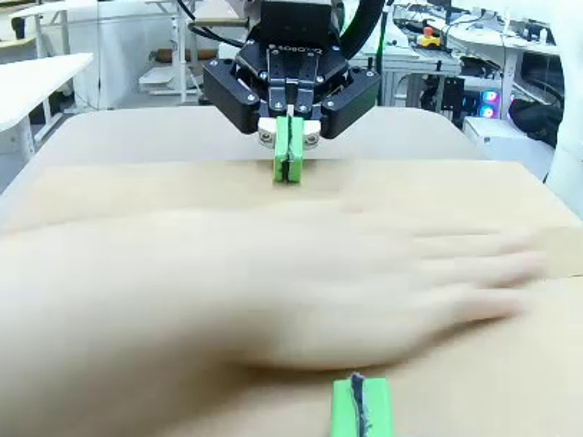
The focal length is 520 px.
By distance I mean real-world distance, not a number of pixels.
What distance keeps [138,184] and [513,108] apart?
2.150 m

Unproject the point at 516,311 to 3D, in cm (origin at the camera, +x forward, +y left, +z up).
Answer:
(21.3, -10.0, -4.0)

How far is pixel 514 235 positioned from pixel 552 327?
70 millimetres

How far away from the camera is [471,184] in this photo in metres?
0.327

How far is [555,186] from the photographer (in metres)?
0.719

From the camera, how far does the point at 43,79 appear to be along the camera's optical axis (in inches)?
41.41

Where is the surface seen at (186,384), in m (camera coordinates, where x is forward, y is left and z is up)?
(0.177, 0.038, -0.059)

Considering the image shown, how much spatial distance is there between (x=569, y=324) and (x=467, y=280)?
0.052m

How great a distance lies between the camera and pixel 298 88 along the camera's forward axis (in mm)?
336

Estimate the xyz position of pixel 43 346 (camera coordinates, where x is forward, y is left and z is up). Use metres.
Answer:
(0.141, 0.075, -0.037)

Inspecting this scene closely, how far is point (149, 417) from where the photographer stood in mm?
163

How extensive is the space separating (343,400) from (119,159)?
54.7 cm

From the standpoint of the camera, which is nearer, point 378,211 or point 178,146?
point 378,211

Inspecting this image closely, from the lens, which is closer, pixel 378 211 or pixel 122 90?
pixel 378 211

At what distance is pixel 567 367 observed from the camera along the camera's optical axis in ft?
0.597

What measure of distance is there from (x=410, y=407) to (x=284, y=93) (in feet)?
0.755

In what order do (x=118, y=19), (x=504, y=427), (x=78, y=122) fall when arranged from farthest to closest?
1. (x=118, y=19)
2. (x=78, y=122)
3. (x=504, y=427)

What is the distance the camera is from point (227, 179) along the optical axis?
1.042ft

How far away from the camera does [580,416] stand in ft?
0.525

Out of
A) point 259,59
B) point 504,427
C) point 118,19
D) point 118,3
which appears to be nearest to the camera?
point 504,427

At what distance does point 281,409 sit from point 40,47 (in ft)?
11.944

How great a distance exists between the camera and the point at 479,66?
2936mm
